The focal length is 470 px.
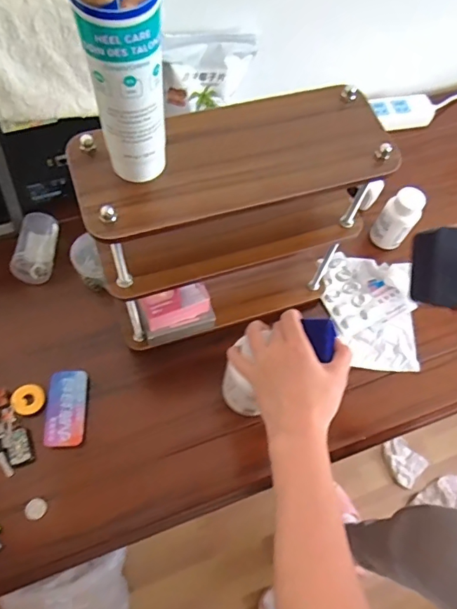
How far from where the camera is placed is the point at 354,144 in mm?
443

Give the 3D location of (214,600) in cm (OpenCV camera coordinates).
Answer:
(-3.3, 70.5, 112.0)

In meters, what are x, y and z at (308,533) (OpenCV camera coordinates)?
(0.061, 0.174, 0.358)

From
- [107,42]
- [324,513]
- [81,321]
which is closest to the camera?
[107,42]

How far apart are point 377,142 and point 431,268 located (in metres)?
0.137

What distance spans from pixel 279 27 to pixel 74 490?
5.378 ft

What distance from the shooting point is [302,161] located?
43.0 cm

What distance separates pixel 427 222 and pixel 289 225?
0.438 meters

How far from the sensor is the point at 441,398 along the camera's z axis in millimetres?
652

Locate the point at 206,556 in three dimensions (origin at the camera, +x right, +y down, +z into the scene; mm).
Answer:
(-53, 613, 1147)

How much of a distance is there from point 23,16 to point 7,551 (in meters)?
0.588

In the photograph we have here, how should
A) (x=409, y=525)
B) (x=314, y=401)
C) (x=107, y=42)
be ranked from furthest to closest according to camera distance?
(x=409, y=525)
(x=314, y=401)
(x=107, y=42)

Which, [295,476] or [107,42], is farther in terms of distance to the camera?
[295,476]

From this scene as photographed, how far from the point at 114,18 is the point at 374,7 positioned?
1483mm

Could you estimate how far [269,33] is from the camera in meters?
1.677

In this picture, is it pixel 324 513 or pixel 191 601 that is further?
pixel 191 601

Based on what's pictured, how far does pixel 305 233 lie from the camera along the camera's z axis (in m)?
0.537

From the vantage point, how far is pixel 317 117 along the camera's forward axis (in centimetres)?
45.3

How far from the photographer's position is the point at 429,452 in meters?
1.289

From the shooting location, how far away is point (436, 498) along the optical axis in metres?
1.238

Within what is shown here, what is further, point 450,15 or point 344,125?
point 450,15

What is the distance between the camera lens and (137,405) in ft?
2.083

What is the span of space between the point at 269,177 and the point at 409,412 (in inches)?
15.97
